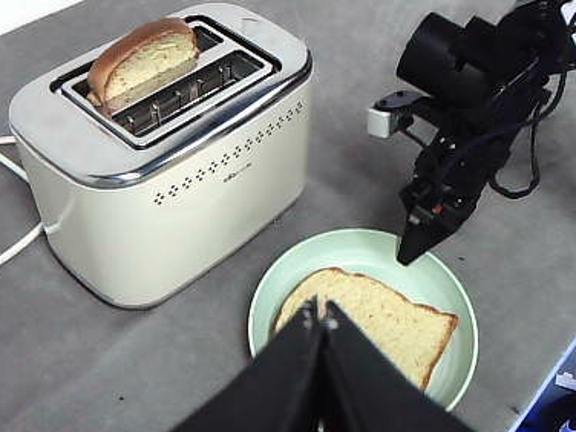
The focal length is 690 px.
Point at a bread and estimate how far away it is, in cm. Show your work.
Position in the image: (160, 51)
Edge pixels: (91, 89), (193, 33)
Apparent span = √((193 - 91)² + (89 - 33)²) = 116 px
Real span ≈ 9.5 cm
Distance from the camera = focal length · real span / apparent span = 690 · 9.5 / 116 = 56.5 cm
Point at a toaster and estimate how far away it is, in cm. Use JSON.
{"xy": [149, 190], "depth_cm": 52.1}
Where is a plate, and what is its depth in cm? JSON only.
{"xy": [357, 250], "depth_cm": 67.9}
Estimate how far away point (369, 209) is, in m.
0.737
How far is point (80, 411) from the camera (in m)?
0.566
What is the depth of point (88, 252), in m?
0.575
